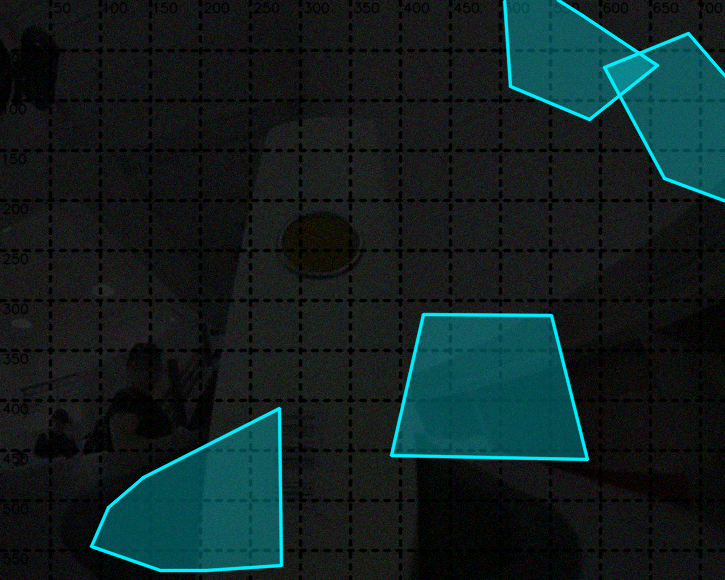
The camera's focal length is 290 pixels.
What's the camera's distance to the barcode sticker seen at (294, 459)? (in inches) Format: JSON {"value_in": 2.9}
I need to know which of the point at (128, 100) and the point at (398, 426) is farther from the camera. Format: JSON {"value": "point at (128, 100)"}
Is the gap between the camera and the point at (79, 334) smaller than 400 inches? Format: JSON {"value": true}
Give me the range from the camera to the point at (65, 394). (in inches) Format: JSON {"value_in": 187.3}
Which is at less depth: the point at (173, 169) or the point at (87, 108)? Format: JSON {"value": "point at (87, 108)"}
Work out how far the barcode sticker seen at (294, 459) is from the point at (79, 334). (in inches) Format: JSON {"value_in": 344.4}
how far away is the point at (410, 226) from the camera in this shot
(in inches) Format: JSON {"value_in": 31.6}
